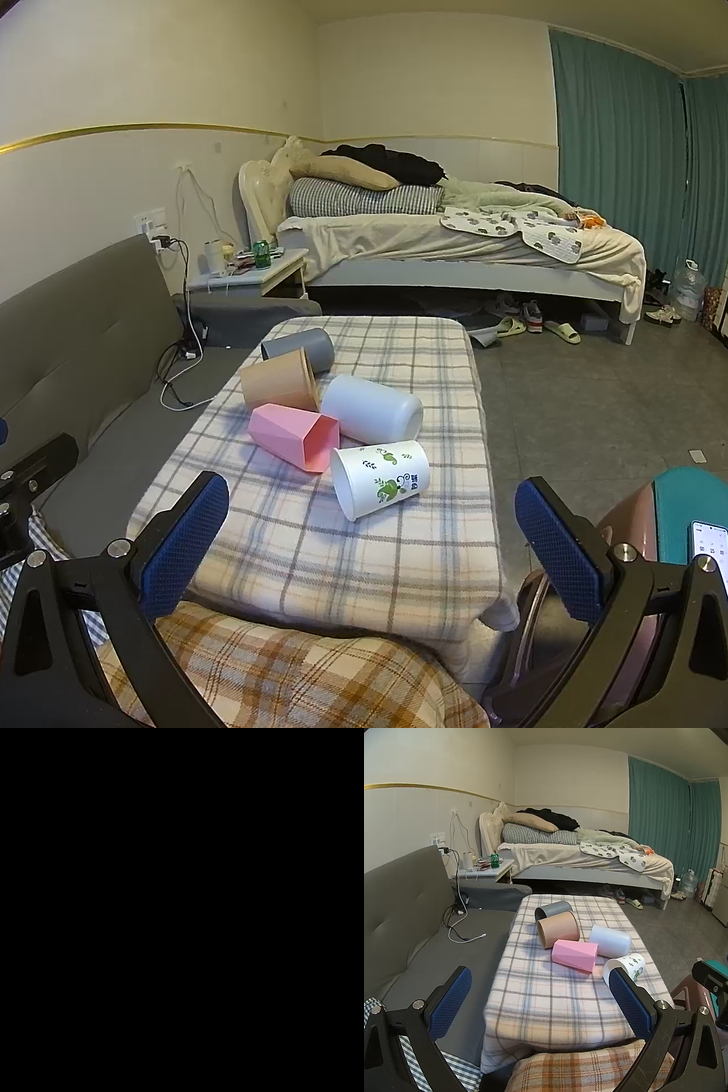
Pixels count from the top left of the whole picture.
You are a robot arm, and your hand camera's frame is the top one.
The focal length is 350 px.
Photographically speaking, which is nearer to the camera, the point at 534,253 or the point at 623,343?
the point at 534,253

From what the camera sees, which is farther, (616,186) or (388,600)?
(616,186)

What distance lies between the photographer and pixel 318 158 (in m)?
1.890

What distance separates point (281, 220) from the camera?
178.0cm

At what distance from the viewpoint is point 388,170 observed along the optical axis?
1.720m

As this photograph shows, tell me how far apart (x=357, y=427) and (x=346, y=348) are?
0.267 m

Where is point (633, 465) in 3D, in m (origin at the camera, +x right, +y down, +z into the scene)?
(0.925, 0.339, 0.881)

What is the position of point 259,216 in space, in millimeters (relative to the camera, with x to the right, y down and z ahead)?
(-555, -785, 1667)

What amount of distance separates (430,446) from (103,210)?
48.20 inches

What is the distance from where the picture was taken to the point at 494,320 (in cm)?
184.3

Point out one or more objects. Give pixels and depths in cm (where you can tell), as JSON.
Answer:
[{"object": "pink cup", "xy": [291, 433], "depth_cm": 34.7}, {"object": "tan cup", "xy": [276, 384], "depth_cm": 42.2}, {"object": "tablecloth", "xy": [374, 559], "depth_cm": 27.3}, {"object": "grey cup", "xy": [300, 341]}, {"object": "plain white cup", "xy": [370, 408], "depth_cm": 36.8}, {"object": "curtains", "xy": [648, 168]}]

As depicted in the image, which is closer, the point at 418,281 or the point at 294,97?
the point at 418,281

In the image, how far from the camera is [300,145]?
2120mm

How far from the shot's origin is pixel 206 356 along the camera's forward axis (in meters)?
1.072

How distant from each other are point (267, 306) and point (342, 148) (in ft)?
4.813

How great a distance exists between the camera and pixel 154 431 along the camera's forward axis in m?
0.757

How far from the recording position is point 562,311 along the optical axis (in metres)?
1.815

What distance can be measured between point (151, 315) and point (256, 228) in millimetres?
903
